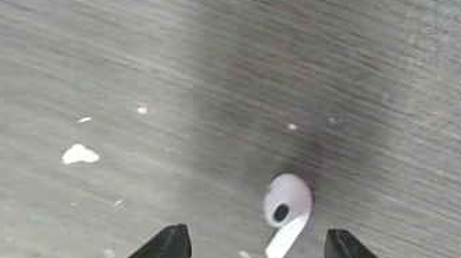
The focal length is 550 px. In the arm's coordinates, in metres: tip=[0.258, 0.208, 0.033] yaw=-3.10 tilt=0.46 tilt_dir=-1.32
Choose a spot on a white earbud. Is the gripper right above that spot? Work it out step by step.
White earbud: pixel (285, 207)
Going straight down, the gripper lands at: (264, 199)
Error right in the image ≈ 0.007 m
Error up in the image ≈ -0.002 m
Image right, in the arm's axes = (cos(yaw), sin(yaw)) = (cos(-3.10), sin(-3.10)) = (-0.999, -0.042)
Image up, in the arm's axes = (-sin(yaw), cos(yaw)) = (0.042, -0.999)
Move = error right × image right + error up × image up = 0.007 × (-0.999, -0.042) + (-0.002) × (0.042, -0.999) = (-0.007, 0.002) m
Goal = tip + move = (0.258, 0.208) + (-0.007, 0.002) = (0.251, 0.210) m
Length of the move = √((-0.007)² + 0.002²) = 0.007 m
Lined up (within 0.02 m)? 0.007 < 0.02, so yes
